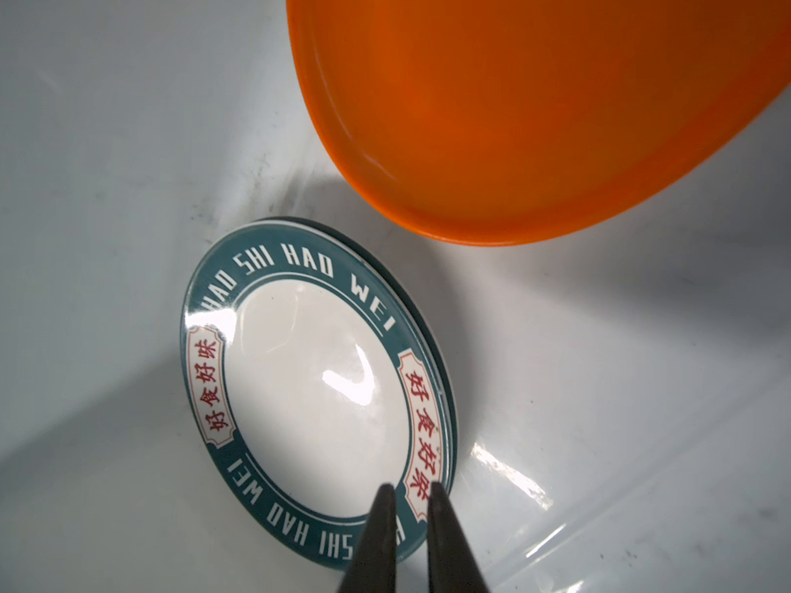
Compared to the white black-rimmed round plate at (317, 377), is the orange plate at (505, 120) down or up on screen? Answer: up
To back the gripper away from the white black-rimmed round plate at (317, 377) along the image's horizontal axis, should it move left or right? Answer: right
If the gripper travels 20 centimeters the way it's pointing, do its fingertips stop short of the point level with the white black-rimmed round plate at (317, 377)? Yes or no? Answer: no
Can you tell me which way the gripper should slide sideways to avoid the orange plate at (505, 120)? Answer: left
If the robot picked up the orange plate at (505, 120) and set it down at the white black-rimmed round plate at (317, 377), would the object move farther from the camera or closer to the camera? Answer: farther
